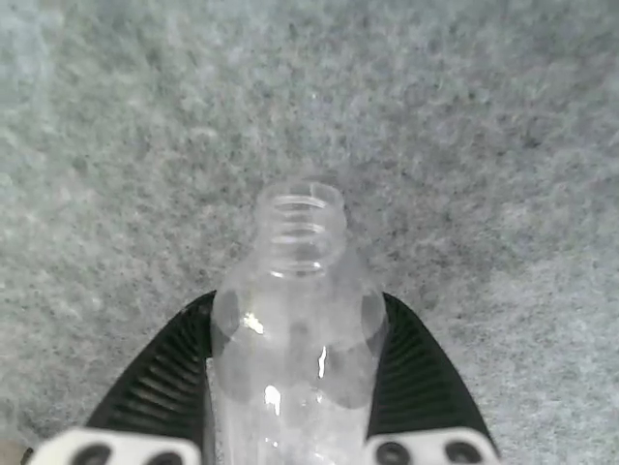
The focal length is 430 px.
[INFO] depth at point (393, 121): 4 in
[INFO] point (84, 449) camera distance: 3 in
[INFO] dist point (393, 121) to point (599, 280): 3 in
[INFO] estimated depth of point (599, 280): 5 in
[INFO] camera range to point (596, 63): 4 in
